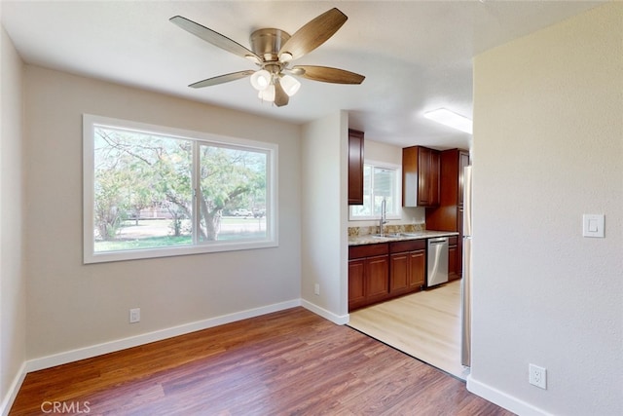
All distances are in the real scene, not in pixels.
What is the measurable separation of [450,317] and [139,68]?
13.3 ft

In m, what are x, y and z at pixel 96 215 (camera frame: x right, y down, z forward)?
(-1.94, 0.07, 2.53)

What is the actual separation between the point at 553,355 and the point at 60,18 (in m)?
3.53

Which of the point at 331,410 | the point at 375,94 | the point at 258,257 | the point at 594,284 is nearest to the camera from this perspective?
the point at 594,284

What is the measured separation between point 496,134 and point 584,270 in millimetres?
954

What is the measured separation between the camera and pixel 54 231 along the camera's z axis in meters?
2.29

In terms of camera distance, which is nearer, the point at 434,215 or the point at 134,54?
the point at 134,54

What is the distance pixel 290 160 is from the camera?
145 inches

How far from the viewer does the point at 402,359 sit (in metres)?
2.46

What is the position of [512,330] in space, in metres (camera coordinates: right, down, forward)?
(1.32, 0.80, 1.83)

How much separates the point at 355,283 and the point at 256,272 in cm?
126

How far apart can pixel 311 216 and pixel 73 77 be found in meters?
2.66

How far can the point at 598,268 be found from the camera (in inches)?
60.4

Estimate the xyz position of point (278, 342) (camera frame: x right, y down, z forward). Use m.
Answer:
(-0.32, 1.32, 2.75)

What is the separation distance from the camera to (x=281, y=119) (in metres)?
3.53

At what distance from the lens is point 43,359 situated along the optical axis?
7.38 ft

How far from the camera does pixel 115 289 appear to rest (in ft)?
8.38

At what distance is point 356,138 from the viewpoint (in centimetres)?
388

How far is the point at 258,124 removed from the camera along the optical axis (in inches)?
135

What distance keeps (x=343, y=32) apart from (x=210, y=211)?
225 centimetres

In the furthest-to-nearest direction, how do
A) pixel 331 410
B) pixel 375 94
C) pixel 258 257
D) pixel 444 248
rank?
pixel 444 248 → pixel 258 257 → pixel 375 94 → pixel 331 410

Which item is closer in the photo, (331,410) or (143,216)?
(331,410)

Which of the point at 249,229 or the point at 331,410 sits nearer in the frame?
the point at 331,410
